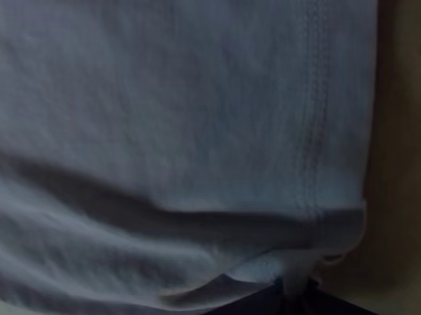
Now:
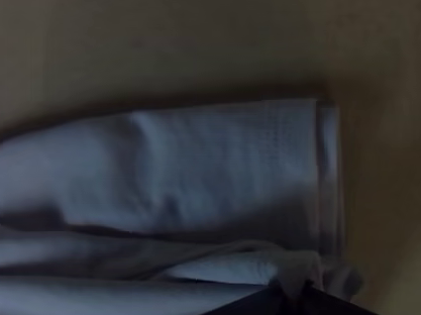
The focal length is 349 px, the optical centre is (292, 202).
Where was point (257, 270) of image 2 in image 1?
moved
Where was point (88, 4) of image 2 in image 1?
out of view
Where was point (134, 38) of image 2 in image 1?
out of view
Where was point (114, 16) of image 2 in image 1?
out of view
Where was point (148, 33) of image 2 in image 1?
out of view
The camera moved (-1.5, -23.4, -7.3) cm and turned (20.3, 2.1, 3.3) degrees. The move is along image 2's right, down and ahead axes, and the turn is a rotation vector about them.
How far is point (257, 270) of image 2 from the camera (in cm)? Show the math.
Match in image 1: it moved, so can't triangulate
Depth by eye ≈ 10.2 cm
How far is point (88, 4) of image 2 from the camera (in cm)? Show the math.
Match in image 1: out of view, so can't triangulate
Depth by eye ≈ 12.5 cm
